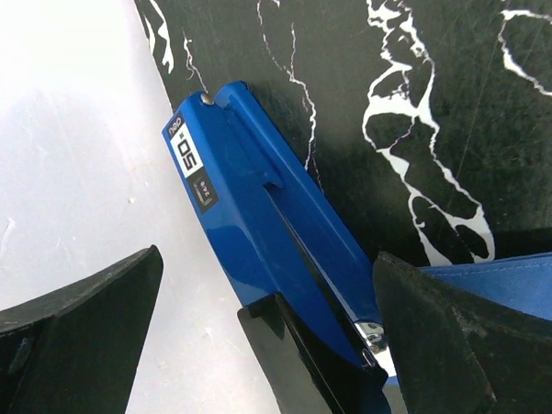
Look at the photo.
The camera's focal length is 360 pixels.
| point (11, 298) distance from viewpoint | 152 millimetres |
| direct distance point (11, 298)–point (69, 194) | 53 millimetres |
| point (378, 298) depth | 142 millimetres |
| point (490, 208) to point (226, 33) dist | 124 millimetres |
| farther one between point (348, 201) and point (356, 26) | Point (348, 201) |
